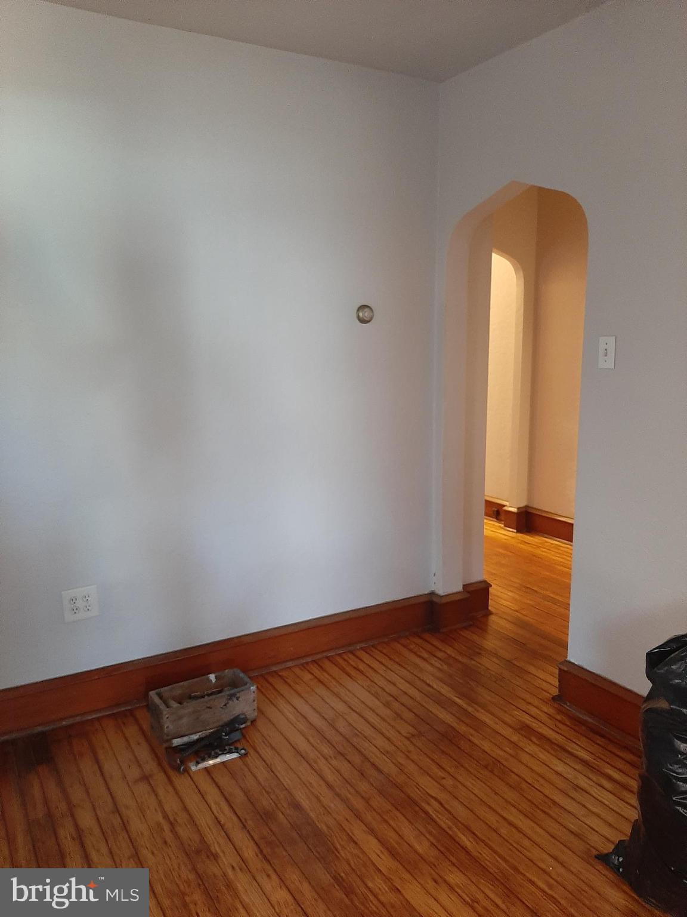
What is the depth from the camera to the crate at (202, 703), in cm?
257.7
